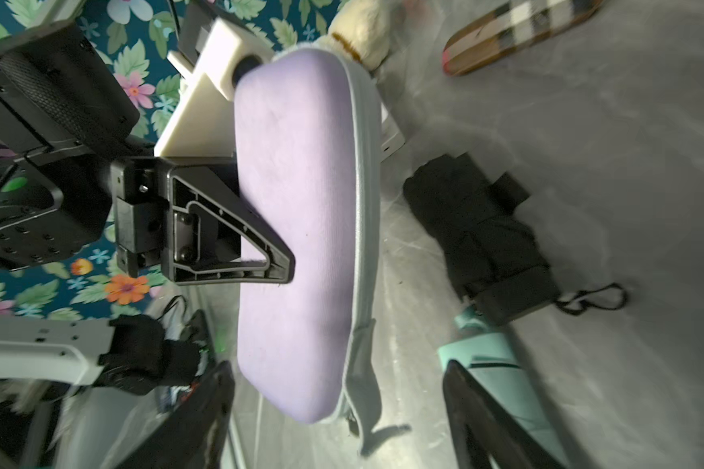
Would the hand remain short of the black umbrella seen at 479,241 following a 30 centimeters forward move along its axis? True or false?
False
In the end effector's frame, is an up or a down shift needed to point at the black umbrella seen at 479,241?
Down
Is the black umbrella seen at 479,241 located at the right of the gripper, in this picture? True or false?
True
